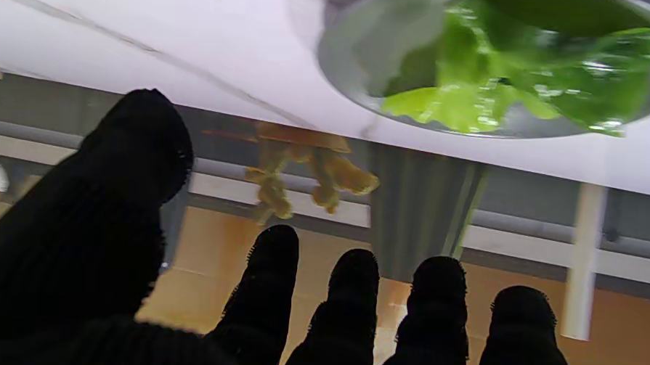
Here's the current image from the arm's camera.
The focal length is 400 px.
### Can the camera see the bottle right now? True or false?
false

### Between the lettuce @ (512,72) and the surface at (351,225), which is at greater depth? Reply in plain English.
Of the lettuce @ (512,72) and the surface at (351,225), the one with the larger depth is the surface at (351,225).

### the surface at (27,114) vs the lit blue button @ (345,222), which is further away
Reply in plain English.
This image doesn't seem to have a lit blue button in it.

